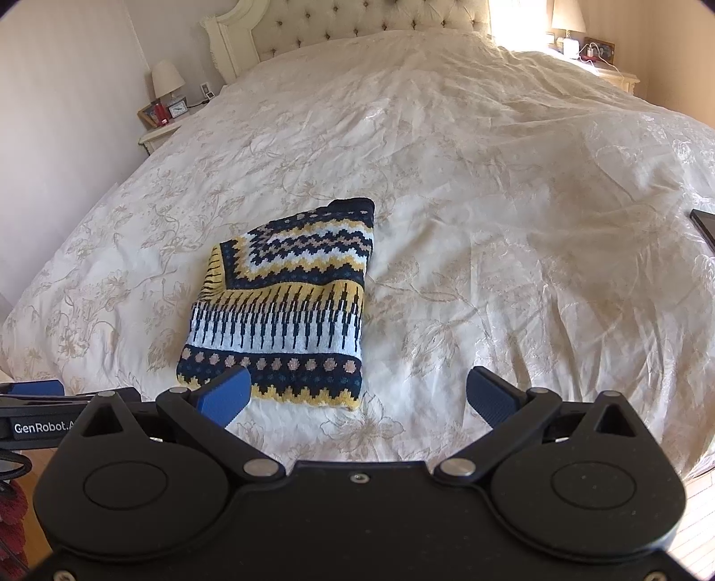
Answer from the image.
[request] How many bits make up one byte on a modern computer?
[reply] Eight bits.
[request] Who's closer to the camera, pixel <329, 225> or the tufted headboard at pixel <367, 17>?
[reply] pixel <329, 225>
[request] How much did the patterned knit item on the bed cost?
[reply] I can't tell its price from a photo.
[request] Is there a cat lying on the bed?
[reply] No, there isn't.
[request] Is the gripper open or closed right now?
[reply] The gripper is open, with its two jaws spread apart.
